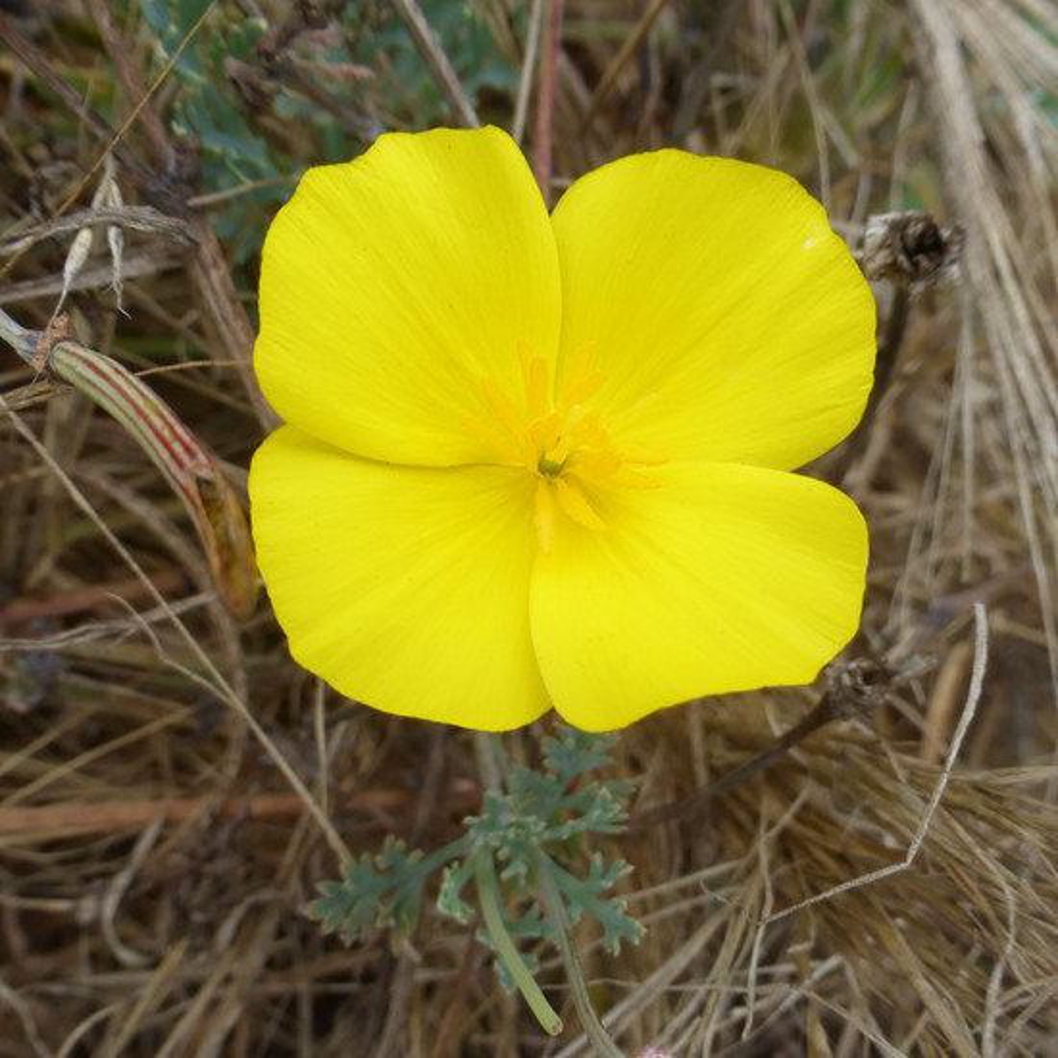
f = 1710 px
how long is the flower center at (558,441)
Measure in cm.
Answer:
about 1.8 centimetres
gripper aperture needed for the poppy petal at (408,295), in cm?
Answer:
about 3.0 centimetres
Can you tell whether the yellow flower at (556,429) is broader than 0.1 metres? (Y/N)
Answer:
N
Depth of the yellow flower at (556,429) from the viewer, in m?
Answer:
about 0.147 metres
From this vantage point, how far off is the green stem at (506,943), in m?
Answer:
about 0.148 metres
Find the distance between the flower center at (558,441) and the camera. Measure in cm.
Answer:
about 15.0 centimetres
